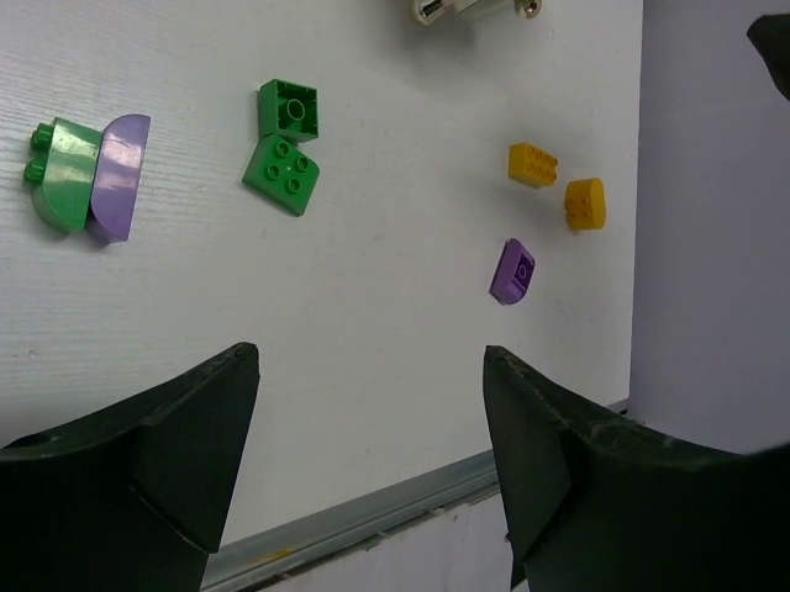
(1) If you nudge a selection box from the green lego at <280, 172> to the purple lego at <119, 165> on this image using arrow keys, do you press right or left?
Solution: left
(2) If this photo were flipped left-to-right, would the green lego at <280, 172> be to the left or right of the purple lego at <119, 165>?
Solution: left
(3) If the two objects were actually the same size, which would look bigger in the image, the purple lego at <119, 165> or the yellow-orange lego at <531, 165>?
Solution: the purple lego
